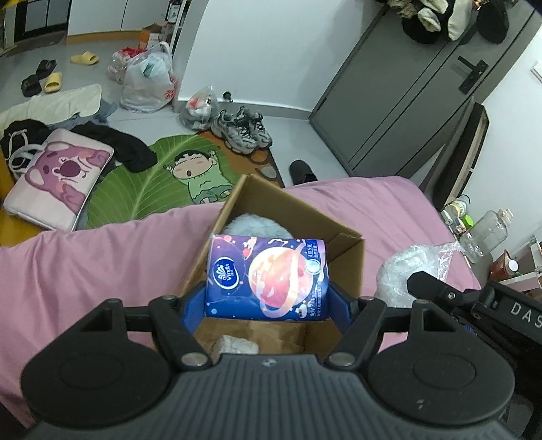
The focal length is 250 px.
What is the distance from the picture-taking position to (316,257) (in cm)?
13.3

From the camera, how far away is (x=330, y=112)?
141.2 cm

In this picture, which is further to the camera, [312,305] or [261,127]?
[261,127]

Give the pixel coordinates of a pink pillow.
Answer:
(58, 179)

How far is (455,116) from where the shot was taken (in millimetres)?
815

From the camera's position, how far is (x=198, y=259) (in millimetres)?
182

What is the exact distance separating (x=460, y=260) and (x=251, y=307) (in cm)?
64.1

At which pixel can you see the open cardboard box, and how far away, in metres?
(352,261), 0.259 metres

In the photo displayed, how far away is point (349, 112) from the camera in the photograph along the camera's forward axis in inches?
51.23

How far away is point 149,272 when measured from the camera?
0.772 feet

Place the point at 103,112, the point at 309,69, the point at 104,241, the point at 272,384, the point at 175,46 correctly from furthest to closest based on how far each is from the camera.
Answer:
the point at 309,69
the point at 175,46
the point at 103,112
the point at 104,241
the point at 272,384

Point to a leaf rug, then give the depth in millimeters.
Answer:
(163, 183), 827 millimeters

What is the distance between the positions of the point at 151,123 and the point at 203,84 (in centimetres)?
30.5

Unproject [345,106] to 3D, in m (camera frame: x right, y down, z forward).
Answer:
(0.451, -0.701, 1.314)

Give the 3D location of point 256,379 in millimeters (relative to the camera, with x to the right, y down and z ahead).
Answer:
(-3, 37, 53)

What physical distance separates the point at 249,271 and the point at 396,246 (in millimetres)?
382

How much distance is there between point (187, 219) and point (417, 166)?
1.146 meters

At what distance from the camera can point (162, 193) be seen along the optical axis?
2.642 ft

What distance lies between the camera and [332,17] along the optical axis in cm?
90.1

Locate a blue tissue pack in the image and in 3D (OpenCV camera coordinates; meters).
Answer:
[268, 276], at (0.000, 0.026, 0.127)

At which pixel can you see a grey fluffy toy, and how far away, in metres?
(257, 225), 0.250 metres

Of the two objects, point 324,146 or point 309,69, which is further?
point 324,146
